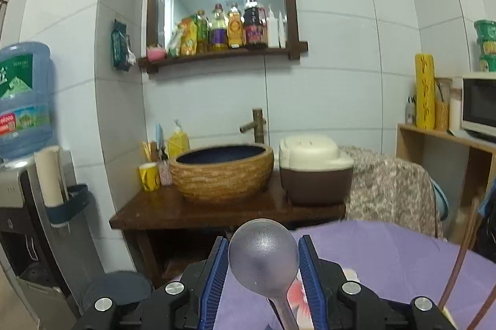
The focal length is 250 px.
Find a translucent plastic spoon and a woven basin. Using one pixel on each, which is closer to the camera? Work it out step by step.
Translucent plastic spoon: at (262, 251), depth ~ 11.8 cm
Woven basin: at (224, 172), depth ~ 72.4 cm
Compare the depths: 11.8 < 72.4
Closer: translucent plastic spoon
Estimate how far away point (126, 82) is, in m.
0.859
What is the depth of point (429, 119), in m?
0.927
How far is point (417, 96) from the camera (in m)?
0.953
